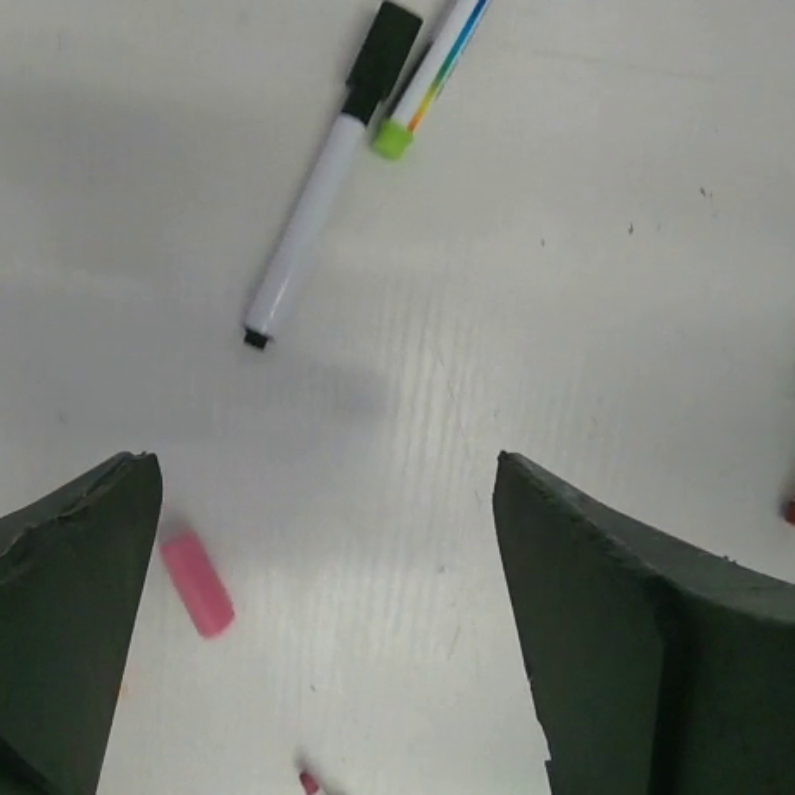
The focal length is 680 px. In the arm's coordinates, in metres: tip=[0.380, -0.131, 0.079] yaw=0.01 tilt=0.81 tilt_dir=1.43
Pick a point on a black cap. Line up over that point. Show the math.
Black cap: at (393, 33)
Spot straight below the gripper: (295, 430)
Error right in the image: about 0.026 m
Error up in the image: about 0.113 m
Image right, in the arm's axes = (cos(yaw), sin(yaw)) = (cos(0.01), sin(0.01)) = (1.000, 0.010)
Image up, in the arm's axes = (-sin(yaw), cos(yaw)) = (-0.010, 1.000)
Move = error right * image right + error up * image up = 0.026 * (1.000, 0.010) + 0.113 * (-0.010, 1.000) = (0.025, 0.113) m
Goal = tip + move = (0.380, -0.131) + (0.025, 0.113) = (0.405, -0.018) m
Length of the move = sqrt(0.025^2 + 0.113^2) = 0.116 m
Already lined up (within 0.02 m)? 0.116 >= 0.02, so no
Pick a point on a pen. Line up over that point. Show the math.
Pen: at (434, 69)
Spot straight below the gripper: (295, 430)
Error right in the image: about 0.039 m
Error up in the image: about 0.105 m
Image right, in the arm's axes = (cos(yaw), sin(yaw)) = (cos(0.01), sin(0.01)) = (1.000, 0.010)
Image up, in the arm's axes = (-sin(yaw), cos(yaw)) = (-0.010, 1.000)
Move = error right * image right + error up * image up = 0.039 * (1.000, 0.010) + 0.105 * (-0.010, 1.000) = (0.038, 0.105) m
Goal = tip + move = (0.380, -0.131) + (0.038, 0.105) = (0.418, -0.026) m
Length of the move = sqrt(0.038^2 + 0.105^2) = 0.112 m
Already lined up (within 0.02 m)? 0.112 >= 0.02, so no
